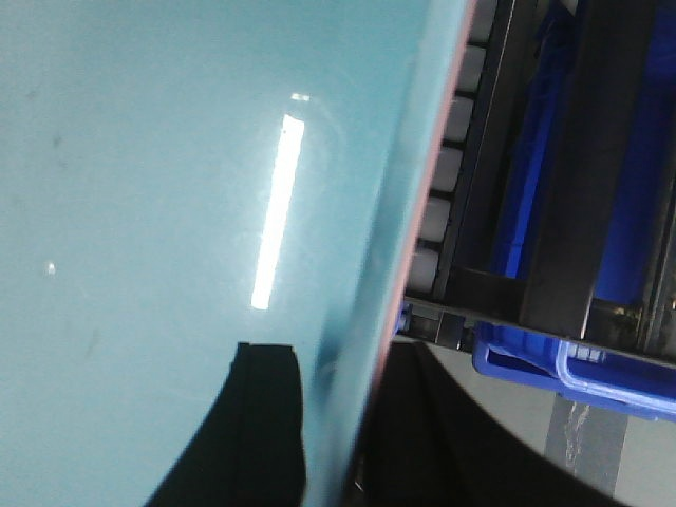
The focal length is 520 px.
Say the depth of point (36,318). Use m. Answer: About 0.18m.
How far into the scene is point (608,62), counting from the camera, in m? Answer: 0.29m.
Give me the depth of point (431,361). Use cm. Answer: Somewhere near 10cm.
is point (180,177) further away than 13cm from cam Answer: yes
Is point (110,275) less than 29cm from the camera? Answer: yes
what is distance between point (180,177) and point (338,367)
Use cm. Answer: Looks like 10cm.
